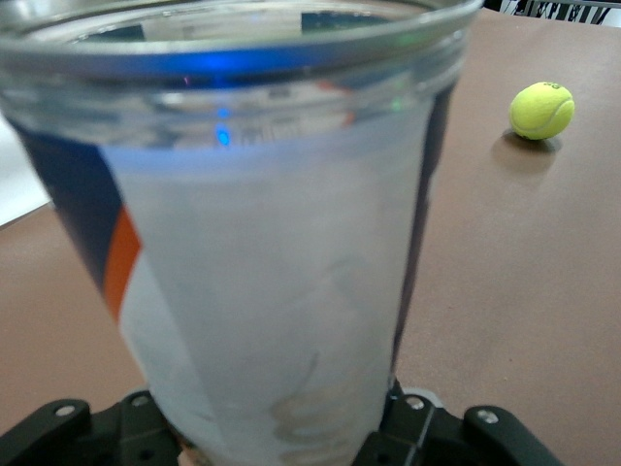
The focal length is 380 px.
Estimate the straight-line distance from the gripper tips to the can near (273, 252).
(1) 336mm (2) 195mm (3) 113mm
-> 3
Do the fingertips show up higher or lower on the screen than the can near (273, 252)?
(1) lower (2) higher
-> 1
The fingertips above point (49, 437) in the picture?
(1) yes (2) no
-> 1
